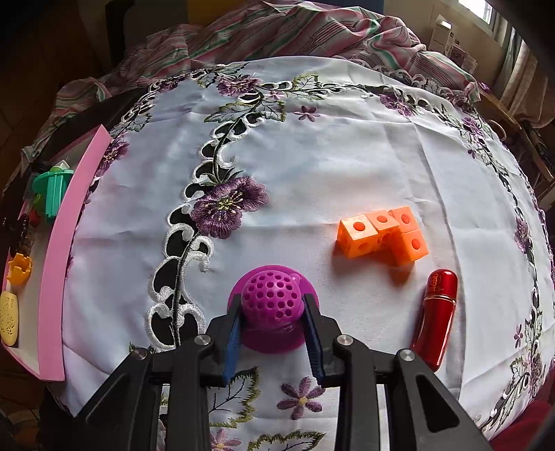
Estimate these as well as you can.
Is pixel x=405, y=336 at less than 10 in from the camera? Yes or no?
Yes.

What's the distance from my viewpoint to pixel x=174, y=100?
9.3 in.

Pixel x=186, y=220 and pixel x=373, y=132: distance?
8.3 in.

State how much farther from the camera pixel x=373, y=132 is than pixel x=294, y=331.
3.3 in.

